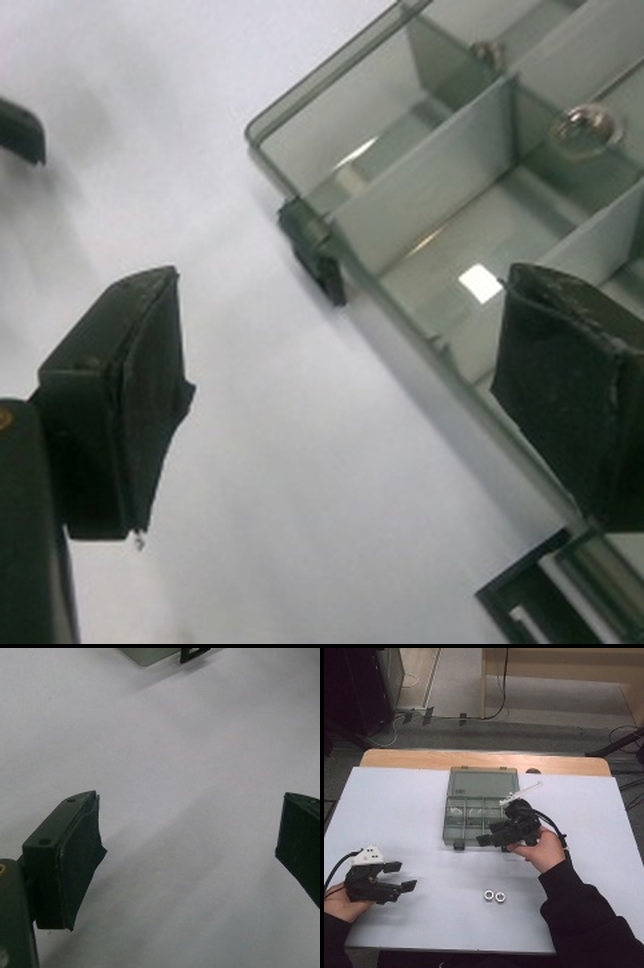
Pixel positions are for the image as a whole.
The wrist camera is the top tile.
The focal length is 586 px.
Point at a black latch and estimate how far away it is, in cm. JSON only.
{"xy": [315, 256], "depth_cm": 17.2}
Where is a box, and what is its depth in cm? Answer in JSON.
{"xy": [540, 226], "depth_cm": 18.1}
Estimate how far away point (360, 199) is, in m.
0.16
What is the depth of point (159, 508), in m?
0.19
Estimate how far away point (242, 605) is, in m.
0.17
